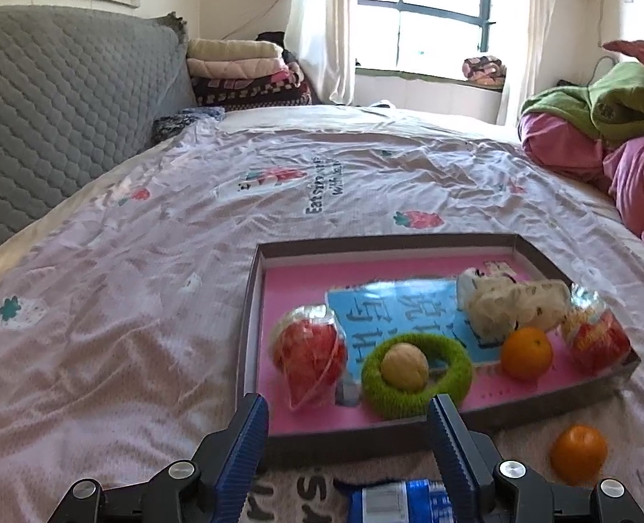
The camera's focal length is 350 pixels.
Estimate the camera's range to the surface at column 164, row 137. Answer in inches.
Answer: 44.7 in
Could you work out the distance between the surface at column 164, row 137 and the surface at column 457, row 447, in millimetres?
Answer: 1323 mm
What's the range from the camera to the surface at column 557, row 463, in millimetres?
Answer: 148 mm
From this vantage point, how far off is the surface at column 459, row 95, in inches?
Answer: 101.9 in
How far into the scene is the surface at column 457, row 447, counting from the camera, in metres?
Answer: 0.075 m
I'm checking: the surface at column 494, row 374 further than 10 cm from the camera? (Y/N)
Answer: Y
